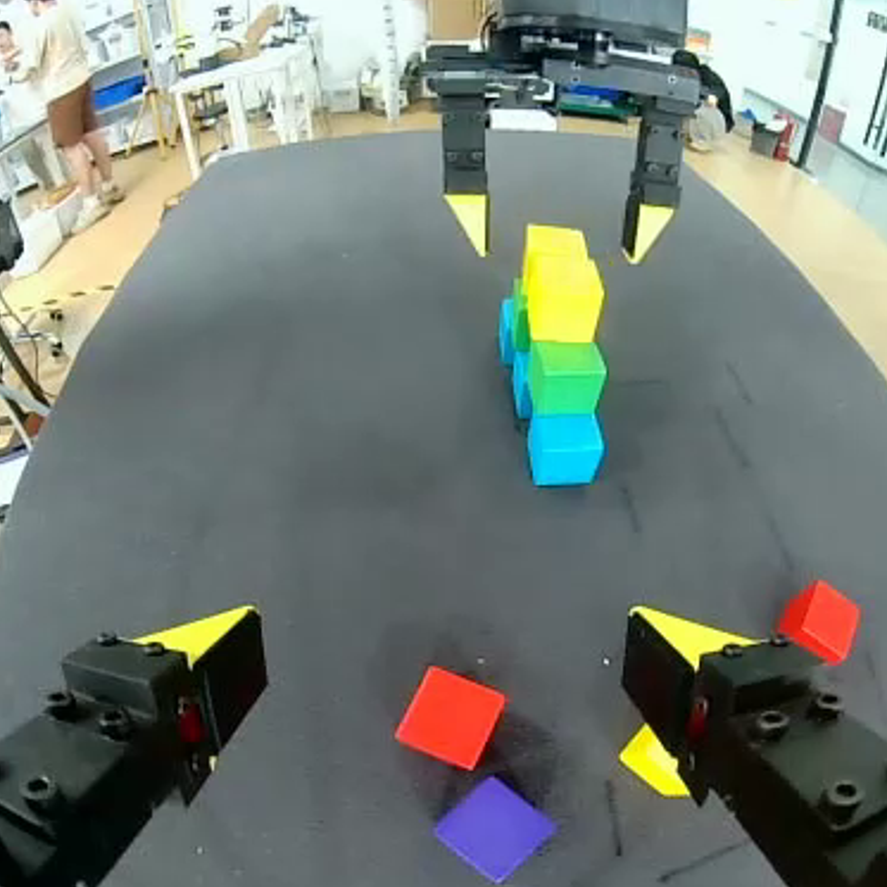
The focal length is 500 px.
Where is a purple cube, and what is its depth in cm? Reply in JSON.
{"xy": [491, 826], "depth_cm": 13.0}
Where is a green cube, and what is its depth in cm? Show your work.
Pixel: (567, 367)
Edge pixels: (567, 343), (567, 414)
Span in pixels = 414 - 343 = 71 px
Real span: about 3.4 cm
Depth = focal length * real span / span in pixels = 500 * 3.4 / 71 = 23.9 cm
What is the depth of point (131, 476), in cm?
25.1
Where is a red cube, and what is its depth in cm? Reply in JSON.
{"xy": [450, 719], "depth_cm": 15.6}
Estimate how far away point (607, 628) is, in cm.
20.7
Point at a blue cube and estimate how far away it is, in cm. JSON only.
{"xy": [567, 445], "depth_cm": 23.5}
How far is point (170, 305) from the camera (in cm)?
35.7
